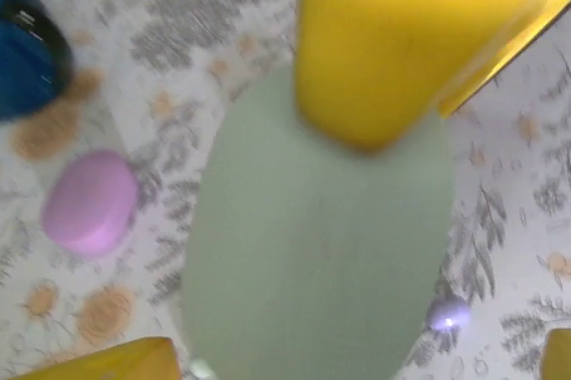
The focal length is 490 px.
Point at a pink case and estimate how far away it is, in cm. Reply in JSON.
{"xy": [88, 210], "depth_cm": 25.9}
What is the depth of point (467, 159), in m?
0.29
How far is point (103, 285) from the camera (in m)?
0.26
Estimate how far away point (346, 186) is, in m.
0.07
